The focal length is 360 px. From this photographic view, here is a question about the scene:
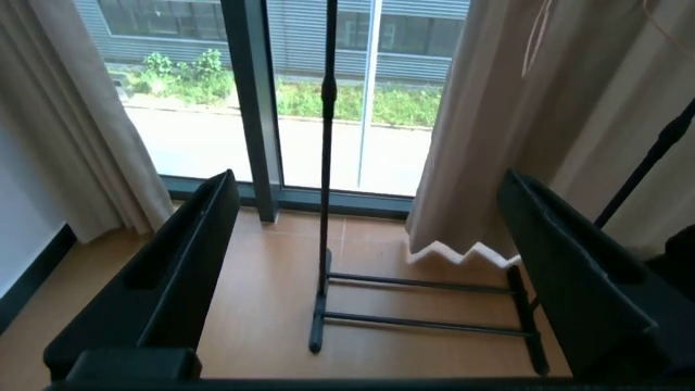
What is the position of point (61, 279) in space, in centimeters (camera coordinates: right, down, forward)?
(-102.3, 30.6, 127.0)

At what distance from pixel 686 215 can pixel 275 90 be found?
57.96 inches

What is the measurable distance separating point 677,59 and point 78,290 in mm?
1924

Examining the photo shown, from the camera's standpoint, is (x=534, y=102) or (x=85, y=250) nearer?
(x=534, y=102)

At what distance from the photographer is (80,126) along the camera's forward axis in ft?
3.562

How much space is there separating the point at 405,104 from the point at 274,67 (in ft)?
1.537

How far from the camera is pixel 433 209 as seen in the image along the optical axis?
1.232 meters

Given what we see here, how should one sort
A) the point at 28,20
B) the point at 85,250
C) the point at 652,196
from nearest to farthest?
the point at 28,20 < the point at 652,196 < the point at 85,250

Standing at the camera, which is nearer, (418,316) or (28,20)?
(28,20)

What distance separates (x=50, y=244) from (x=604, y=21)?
1843mm

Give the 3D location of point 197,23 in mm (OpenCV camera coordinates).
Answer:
(-451, -527, 1080)

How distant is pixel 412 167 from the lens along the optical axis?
1.456 meters

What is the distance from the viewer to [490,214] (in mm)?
1310

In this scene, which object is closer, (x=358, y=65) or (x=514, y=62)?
(x=514, y=62)

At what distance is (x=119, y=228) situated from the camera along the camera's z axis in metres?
1.448

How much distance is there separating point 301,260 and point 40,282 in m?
0.928

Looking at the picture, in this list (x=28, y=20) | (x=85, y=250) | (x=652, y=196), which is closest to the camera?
(x=28, y=20)

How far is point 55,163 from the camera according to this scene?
1.175 metres

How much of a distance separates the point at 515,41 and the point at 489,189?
0.486 m

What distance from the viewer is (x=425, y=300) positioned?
131.5 centimetres

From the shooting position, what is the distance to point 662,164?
1067 mm

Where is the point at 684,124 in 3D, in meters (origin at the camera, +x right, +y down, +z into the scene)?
(0.689, -0.143, 0.712)

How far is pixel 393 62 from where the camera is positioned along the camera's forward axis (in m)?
1.139
